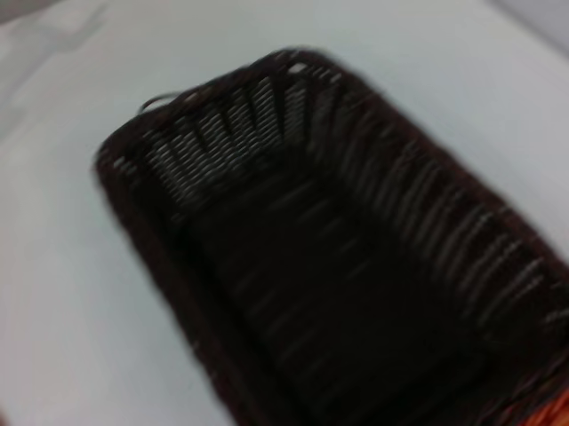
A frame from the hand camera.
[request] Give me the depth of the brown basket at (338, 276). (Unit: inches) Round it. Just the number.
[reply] 16
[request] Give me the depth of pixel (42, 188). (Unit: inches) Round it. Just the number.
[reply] 19
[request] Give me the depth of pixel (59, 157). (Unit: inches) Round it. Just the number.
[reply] 19
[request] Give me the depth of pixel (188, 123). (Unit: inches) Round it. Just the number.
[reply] 15
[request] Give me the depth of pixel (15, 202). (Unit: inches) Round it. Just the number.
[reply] 18
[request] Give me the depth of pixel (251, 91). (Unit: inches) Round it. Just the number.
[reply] 16
